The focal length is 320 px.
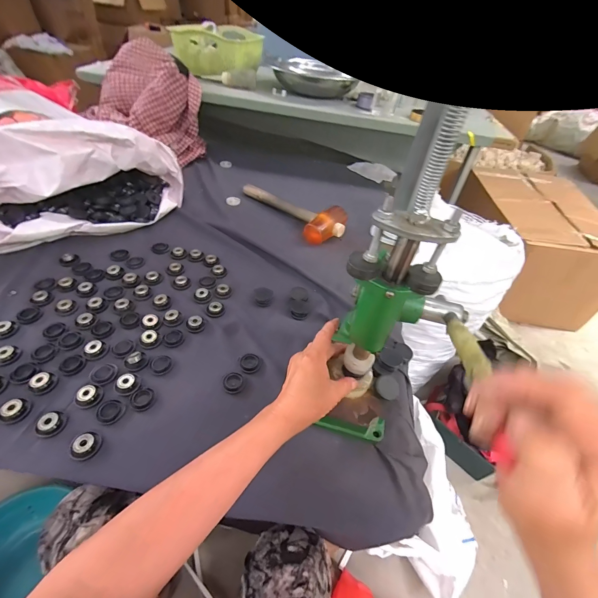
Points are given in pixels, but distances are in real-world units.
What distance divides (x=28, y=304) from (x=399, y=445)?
0.63 meters

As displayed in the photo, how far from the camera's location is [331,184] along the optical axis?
1067mm

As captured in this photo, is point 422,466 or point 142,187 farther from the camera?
point 142,187

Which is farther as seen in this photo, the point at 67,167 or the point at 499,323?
the point at 499,323

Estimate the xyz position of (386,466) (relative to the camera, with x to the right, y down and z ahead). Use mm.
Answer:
(112, 215, 404)

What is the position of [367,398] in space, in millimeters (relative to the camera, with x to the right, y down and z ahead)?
(96, 138, 440)

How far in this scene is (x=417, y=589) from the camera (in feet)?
2.29

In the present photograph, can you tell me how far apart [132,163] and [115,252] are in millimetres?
190

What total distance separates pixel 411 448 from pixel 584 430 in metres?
0.30

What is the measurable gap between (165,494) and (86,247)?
536 millimetres

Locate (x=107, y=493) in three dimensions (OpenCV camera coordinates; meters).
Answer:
(-0.245, 0.249, 0.404)

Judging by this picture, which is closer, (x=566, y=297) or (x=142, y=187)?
(x=142, y=187)

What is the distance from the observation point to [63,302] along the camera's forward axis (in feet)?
1.73

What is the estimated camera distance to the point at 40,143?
53.9 centimetres

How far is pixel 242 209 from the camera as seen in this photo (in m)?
0.81

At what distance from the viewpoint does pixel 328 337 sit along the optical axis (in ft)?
1.33

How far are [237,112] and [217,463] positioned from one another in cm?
93.3

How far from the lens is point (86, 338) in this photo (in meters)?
0.49

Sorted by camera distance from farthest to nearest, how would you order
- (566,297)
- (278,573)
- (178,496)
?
(566,297)
(278,573)
(178,496)

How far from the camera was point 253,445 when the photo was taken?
33.1 cm

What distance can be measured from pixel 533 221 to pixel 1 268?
1.56 meters

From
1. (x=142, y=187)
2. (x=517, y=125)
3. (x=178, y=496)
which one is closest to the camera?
(x=178, y=496)

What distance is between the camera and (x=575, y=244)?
106.1cm
